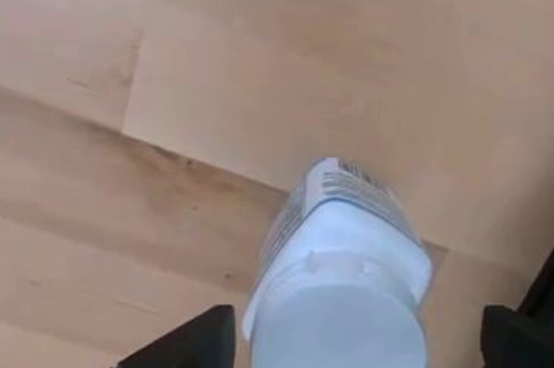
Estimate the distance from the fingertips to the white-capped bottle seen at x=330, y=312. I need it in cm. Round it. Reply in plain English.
Around 1 centimeter to the white-capped bottle seen at x=330, y=312.

